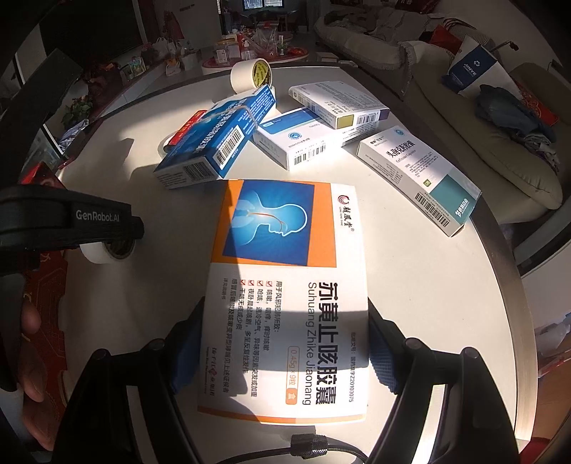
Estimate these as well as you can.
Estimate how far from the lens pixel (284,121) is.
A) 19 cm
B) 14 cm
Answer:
A
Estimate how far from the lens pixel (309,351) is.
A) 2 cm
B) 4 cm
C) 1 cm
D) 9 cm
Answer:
D
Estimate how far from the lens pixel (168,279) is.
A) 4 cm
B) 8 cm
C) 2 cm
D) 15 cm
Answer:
D
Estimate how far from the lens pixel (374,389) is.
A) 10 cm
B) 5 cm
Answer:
A
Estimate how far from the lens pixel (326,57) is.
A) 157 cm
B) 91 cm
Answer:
A
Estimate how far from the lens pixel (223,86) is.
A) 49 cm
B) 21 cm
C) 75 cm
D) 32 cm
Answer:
D
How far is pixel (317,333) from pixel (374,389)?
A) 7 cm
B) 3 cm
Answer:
A
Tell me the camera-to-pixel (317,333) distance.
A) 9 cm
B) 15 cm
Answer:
A
